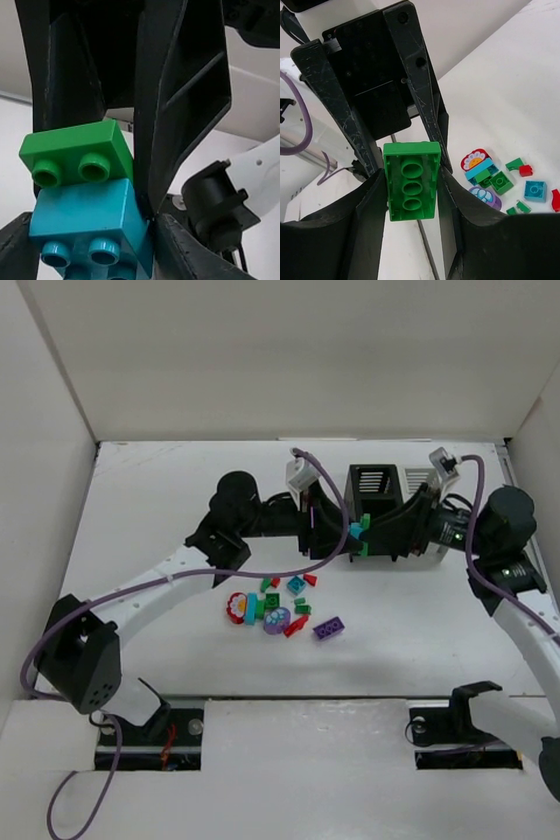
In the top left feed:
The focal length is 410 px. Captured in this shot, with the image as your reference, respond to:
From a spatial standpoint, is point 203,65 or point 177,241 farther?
point 203,65

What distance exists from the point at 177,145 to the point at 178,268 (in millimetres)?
73

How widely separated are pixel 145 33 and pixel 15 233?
78 mm

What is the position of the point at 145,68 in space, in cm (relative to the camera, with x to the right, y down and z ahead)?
(0.2, -2.4, 14.0)

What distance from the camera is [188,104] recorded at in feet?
0.577

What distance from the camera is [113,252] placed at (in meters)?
0.117

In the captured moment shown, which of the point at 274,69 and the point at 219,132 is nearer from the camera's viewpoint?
the point at 274,69

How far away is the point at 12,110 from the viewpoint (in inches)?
25.48

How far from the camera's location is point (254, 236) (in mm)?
647

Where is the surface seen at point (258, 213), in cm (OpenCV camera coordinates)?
(13.2, 8.2, 46.9)

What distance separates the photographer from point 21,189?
54.0 cm

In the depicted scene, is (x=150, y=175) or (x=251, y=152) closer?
(x=150, y=175)

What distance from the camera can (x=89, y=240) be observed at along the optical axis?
0.398 feet

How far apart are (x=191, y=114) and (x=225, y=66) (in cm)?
2.4

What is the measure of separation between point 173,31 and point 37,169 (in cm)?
6.3

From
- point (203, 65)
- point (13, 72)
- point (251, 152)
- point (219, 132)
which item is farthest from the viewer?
point (219, 132)

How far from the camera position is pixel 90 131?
124 mm

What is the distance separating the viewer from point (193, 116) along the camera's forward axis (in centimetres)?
17.6

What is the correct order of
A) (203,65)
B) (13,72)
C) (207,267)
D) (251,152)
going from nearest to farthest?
1. (207,267)
2. (203,65)
3. (251,152)
4. (13,72)

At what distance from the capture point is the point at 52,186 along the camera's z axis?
12.9cm

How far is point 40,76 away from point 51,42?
0.013 metres

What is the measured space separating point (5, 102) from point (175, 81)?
1.800 ft

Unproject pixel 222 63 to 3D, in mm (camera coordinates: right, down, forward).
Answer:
(34, -31, 177)
